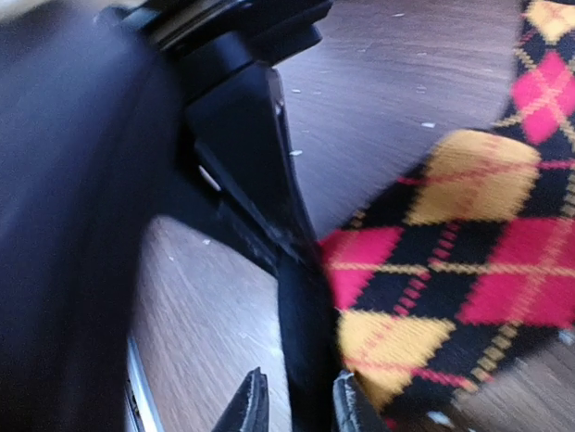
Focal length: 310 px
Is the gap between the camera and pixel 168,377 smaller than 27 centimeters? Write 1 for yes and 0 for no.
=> 1
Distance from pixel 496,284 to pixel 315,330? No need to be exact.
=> 6 centimeters
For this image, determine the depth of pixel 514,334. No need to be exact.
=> 7 centimeters
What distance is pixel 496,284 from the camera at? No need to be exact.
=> 8 centimeters
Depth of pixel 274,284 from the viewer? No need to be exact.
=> 14 centimeters
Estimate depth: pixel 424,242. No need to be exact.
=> 10 centimeters
